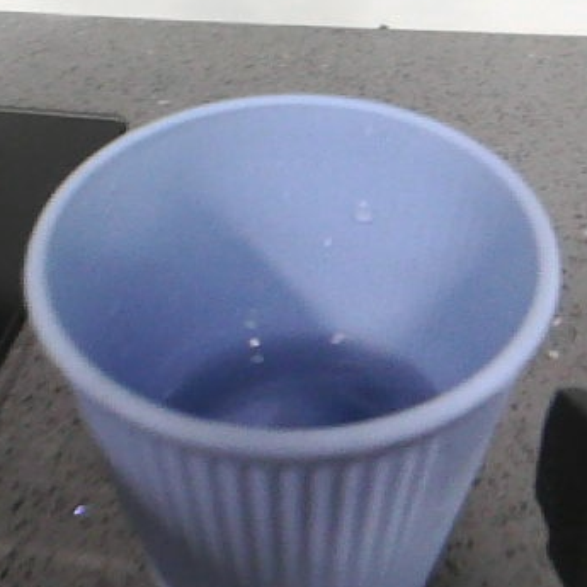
The distance from the fingertips to the pale blue ribbed cup is 5 cm.
